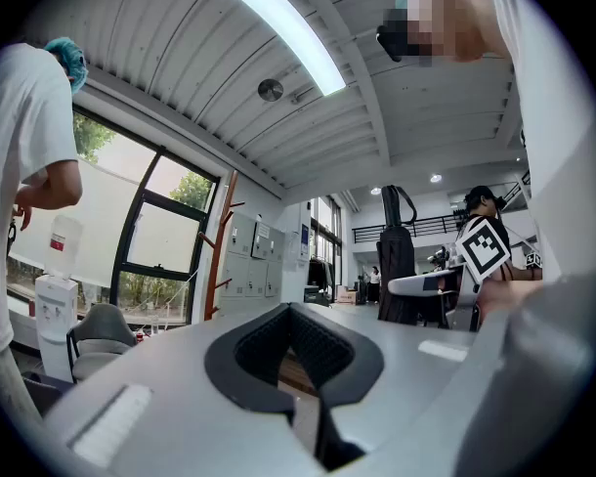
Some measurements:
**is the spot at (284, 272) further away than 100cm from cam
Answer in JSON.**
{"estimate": true}

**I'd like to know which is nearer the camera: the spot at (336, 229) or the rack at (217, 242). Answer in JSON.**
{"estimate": "rack at (217, 242)"}

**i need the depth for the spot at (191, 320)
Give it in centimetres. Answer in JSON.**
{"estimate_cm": 153.2}

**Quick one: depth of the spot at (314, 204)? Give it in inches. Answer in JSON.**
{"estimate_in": 180.2}

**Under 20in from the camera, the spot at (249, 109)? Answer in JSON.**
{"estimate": false}

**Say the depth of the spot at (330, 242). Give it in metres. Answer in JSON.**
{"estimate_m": 5.598}

